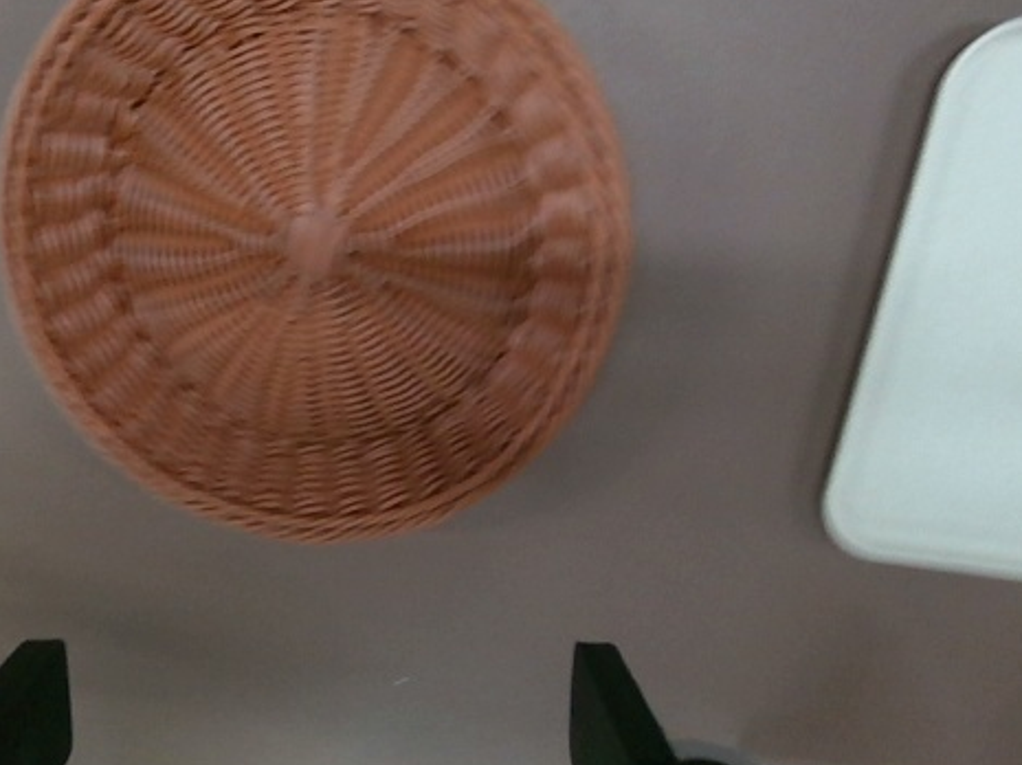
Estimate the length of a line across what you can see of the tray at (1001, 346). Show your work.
Actual size ≈ 26.0 cm
Edges: (954, 58), (954, 572)
Apparent size = 572 - 58 = 514 px
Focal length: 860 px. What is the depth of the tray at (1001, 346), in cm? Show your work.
Depth = focal length × actual size / apparent size = 860 × 26.0 / 514 = 43.5 cm
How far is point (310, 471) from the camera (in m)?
0.448
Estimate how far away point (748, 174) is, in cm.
40.5
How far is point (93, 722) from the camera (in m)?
0.560
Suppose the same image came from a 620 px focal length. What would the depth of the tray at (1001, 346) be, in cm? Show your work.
Depth = focal length × actual size / apparent size = 620 × 26.0 / 514 = 31.4 cm
